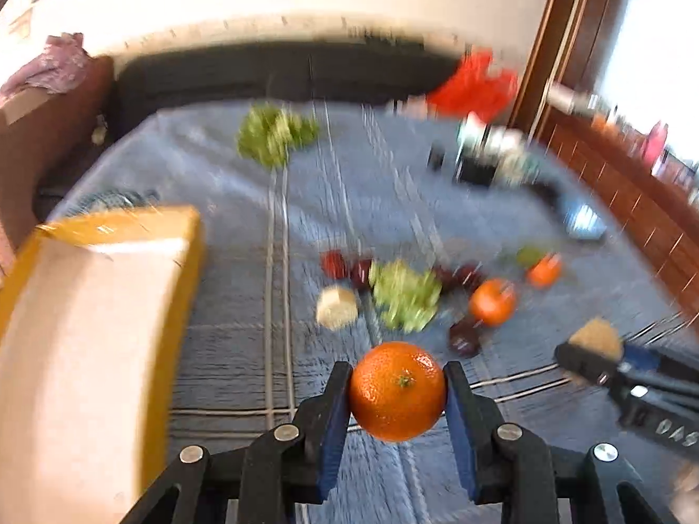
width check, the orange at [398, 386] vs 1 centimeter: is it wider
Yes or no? Yes.
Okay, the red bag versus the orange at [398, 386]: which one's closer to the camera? The orange.
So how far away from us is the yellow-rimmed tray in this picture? Approximately 22.3 centimeters.
